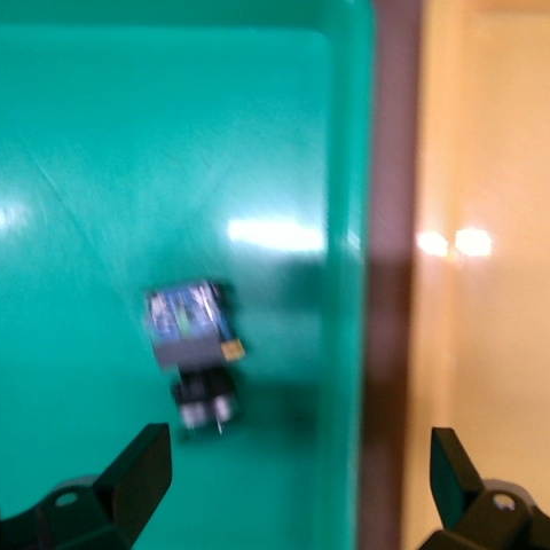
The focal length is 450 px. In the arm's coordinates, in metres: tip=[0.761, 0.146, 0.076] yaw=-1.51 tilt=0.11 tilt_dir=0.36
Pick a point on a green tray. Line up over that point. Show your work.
Green tray: at (154, 143)
Going straight down, the gripper lands at: (317, 385)
Error right in the picture ≈ -0.086 m
Error up in the picture ≈ 0.133 m
Picture right, in the arm's axes = (cos(yaw), sin(yaw)) = (cos(-1.51), sin(-1.51)) = (0.061, -0.998)
Picture up, in the arm's axes = (-sin(yaw), cos(yaw)) = (0.998, 0.061)
Move = error right × picture right + error up × picture up = -0.086 × (0.061, -0.998) + 0.133 × (0.998, 0.061) = (0.127, 0.094) m
Target = tip + move = (0.761, 0.146) + (0.127, 0.094) = (0.888, 0.240) m
Distance to move = √(0.127² + 0.094²) = 0.158 m
Lined up already (within 0.02 m)? 0.158 ≥ 0.02, so no
